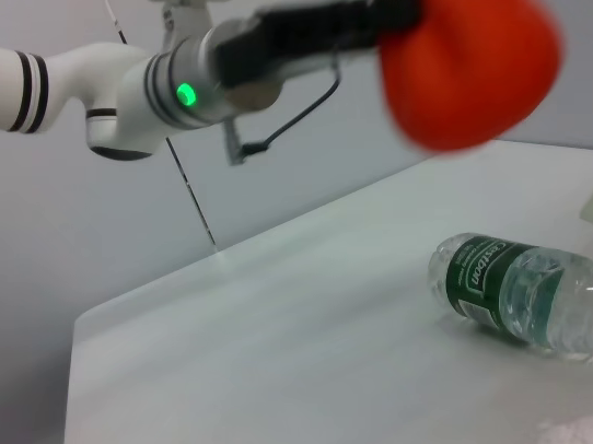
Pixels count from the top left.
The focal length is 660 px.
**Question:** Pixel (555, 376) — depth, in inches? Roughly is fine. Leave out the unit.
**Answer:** 15

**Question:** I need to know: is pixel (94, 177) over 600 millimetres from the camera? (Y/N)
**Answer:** Y

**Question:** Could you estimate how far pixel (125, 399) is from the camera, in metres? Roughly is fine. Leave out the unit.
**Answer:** 0.57

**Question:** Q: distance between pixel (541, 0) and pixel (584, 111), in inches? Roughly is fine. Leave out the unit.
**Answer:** 5

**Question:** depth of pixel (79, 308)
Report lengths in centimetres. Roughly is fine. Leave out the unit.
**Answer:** 87

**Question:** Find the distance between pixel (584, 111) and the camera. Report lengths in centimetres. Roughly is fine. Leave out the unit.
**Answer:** 72

